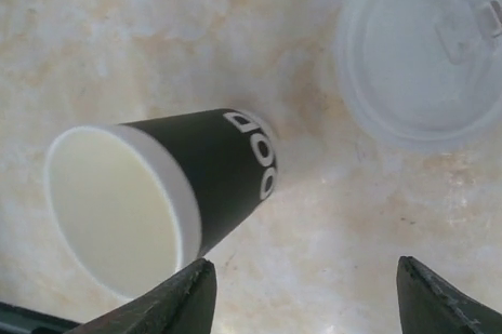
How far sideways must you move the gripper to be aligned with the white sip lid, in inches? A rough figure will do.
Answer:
2 inches right
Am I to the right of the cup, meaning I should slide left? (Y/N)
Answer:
Y
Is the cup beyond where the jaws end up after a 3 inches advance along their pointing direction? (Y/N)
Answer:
N
